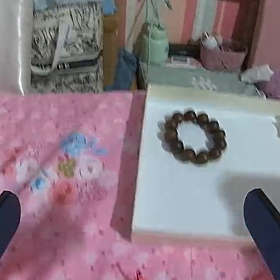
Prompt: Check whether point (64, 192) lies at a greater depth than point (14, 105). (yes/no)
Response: no

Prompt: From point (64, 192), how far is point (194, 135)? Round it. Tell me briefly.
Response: Just about 20 cm.

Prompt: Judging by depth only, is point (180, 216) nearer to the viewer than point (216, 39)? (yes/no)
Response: yes

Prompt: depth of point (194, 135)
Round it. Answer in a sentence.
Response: That's 39 cm.

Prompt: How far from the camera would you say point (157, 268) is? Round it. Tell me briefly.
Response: 26 cm, roughly.

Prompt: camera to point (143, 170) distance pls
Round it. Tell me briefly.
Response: 34 cm.

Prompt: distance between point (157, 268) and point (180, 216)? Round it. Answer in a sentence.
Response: It's about 7 cm.

